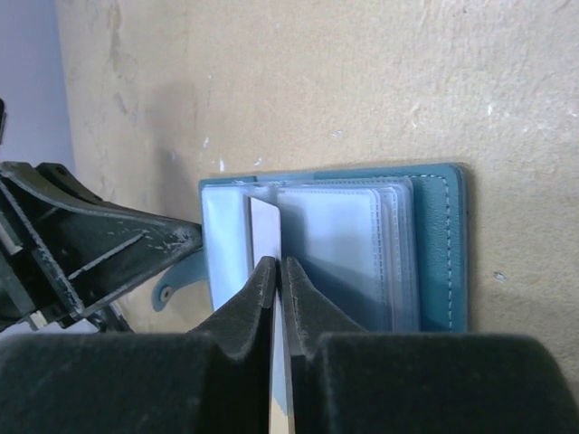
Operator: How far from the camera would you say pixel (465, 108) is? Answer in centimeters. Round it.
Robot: 10
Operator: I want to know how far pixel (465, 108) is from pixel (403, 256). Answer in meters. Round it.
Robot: 0.04
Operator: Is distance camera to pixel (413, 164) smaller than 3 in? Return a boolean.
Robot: false
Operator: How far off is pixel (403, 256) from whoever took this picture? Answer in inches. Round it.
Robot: 5
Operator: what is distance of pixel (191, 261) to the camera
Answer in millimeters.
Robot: 241
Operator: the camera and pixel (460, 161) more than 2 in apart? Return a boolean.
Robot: true
